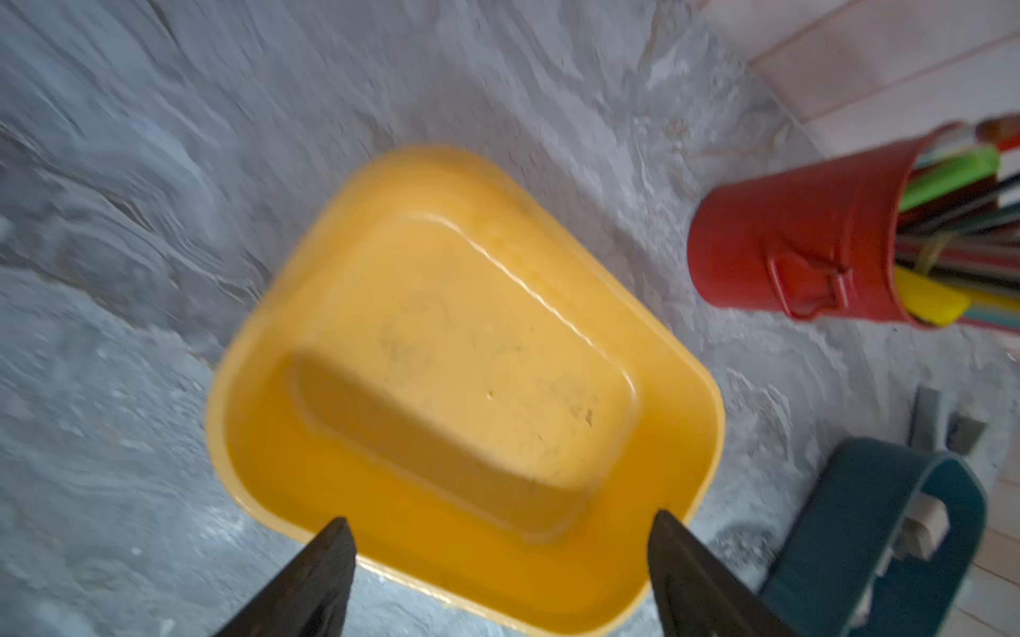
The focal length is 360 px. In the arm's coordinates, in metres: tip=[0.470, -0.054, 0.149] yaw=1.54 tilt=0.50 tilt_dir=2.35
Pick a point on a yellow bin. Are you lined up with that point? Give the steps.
Yellow bin: pixel (455, 394)
Going straight down, the gripper lands at: (425, 390)
Gap right in the image ≈ 0.018 m
Gap up in the image ≈ -0.004 m
Image right, in the arm's axes = (cos(yaw), sin(yaw)) = (cos(1.54), sin(1.54)) = (0.031, 1.000)
Image up, in the arm's axes = (-sin(yaw), cos(yaw)) = (-1.000, 0.031)
Move = gap right · image right + gap up · image up = 0.018 · (0.031, 1.000) + (-0.004) · (-1.000, 0.031) = (0.005, 0.018) m
New position = tip + move = (0.470, -0.054) + (0.005, 0.018) = (0.475, -0.036) m
Distance to move = √(0.005² + 0.018²) = 0.019 m
Lined up (within 0.02 m)? 0.019 < 0.02, so yes
